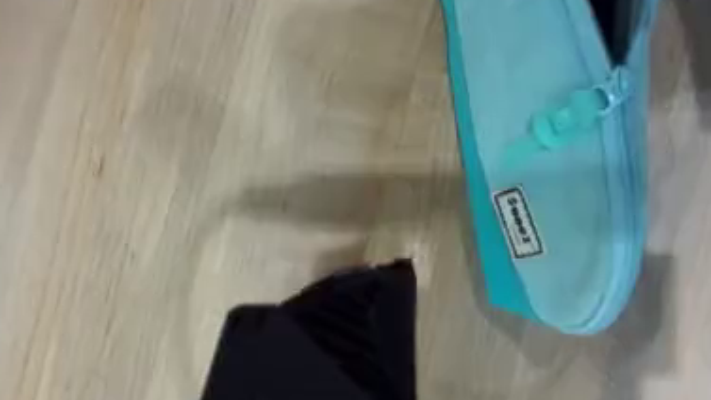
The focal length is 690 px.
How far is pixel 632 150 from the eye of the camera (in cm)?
26.2

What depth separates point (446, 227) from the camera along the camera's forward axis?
0.36m

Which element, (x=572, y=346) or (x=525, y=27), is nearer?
(x=525, y=27)

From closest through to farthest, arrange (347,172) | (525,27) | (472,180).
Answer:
(525,27) → (472,180) → (347,172)

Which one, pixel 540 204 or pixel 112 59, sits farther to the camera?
pixel 112 59

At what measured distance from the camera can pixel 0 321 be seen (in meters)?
0.37

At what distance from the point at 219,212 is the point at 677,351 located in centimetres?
25.1

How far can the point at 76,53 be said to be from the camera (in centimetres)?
38.1

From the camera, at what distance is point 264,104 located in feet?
1.22

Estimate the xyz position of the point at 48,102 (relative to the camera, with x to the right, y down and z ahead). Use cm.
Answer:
(-16.1, -5.1, 38.1)

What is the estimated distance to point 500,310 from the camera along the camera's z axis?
35.2cm

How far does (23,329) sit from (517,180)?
26.6 cm

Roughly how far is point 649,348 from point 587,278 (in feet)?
0.30

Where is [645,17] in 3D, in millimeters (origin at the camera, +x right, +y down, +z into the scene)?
(113, -71, 261)

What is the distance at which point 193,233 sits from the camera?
0.37 metres

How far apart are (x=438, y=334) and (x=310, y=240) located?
8.3 centimetres

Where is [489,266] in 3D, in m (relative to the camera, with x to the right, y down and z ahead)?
(0.067, 0.033, 0.334)

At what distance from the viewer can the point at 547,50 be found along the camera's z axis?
0.899ft

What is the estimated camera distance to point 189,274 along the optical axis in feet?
1.21

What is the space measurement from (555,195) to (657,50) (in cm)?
12.7

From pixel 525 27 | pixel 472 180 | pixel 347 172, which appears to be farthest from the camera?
pixel 347 172

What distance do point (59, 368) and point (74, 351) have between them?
0.01 meters

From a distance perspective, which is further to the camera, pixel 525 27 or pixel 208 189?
pixel 208 189
